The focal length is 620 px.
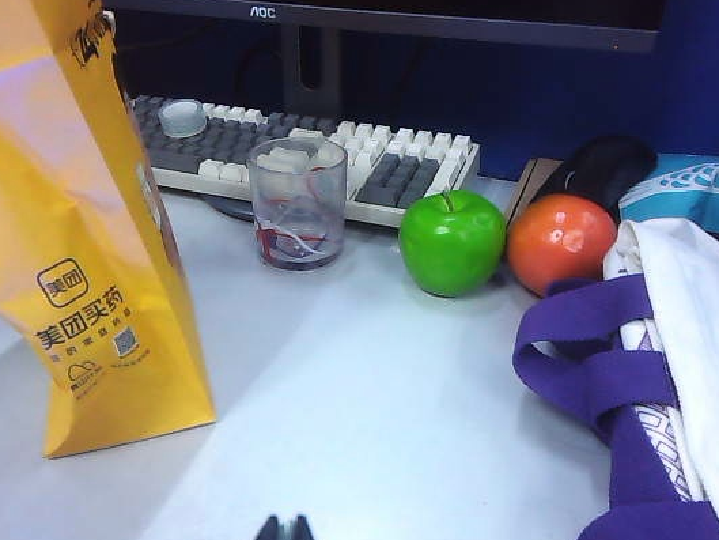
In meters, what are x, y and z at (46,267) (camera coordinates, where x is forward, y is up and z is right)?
(0.273, 0.001, -0.139)

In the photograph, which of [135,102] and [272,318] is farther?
[135,102]

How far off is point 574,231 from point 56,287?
33.1 centimetres

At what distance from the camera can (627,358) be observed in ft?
1.054

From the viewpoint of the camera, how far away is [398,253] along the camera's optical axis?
1.766 feet

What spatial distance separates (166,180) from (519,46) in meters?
0.363

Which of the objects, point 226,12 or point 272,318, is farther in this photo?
point 226,12

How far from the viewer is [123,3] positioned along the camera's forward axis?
1.875ft

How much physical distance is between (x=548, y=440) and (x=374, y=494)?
0.109 m

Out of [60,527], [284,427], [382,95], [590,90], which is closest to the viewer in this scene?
[60,527]

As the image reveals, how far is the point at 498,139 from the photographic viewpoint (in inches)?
25.81

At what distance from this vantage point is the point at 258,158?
20.20 inches

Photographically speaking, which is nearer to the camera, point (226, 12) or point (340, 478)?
point (340, 478)

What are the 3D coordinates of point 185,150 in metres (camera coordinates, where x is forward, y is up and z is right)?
(0.619, 0.120, -0.174)

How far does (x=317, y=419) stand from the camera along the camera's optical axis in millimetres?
369

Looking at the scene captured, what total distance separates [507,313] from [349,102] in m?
0.322

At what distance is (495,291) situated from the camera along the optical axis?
49.1cm

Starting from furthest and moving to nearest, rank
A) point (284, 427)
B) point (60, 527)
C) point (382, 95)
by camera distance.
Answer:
point (382, 95), point (284, 427), point (60, 527)

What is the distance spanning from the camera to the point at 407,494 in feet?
1.066

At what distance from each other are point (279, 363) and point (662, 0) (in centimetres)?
36.0

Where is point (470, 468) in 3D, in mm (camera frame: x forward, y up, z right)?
(340, -109, 61)

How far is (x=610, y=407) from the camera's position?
30.9 centimetres

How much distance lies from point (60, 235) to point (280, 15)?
33.1 cm
